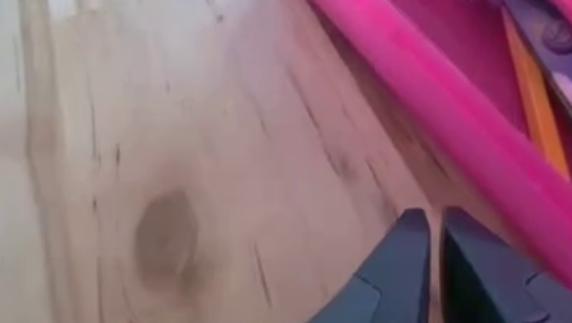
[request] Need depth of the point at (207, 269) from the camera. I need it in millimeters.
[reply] ~144 millimeters.
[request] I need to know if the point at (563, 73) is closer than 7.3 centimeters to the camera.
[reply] No.
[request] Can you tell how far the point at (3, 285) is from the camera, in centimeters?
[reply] ~15.4 centimeters.
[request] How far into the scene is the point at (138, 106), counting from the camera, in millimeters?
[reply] ~174 millimeters.
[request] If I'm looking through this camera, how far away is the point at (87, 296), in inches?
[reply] ~5.8 inches.
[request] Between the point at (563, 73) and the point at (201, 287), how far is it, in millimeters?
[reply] ~116 millimeters.
